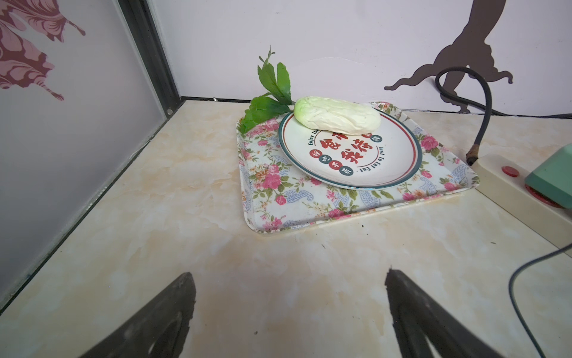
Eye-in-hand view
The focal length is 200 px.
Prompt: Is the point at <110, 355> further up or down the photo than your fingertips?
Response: down

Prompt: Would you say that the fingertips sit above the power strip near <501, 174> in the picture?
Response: no

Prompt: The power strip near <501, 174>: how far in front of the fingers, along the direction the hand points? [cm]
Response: 15.0 cm

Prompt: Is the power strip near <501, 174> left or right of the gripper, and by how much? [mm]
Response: 257 mm right

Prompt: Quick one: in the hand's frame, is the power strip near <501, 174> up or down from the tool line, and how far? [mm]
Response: 22 mm down

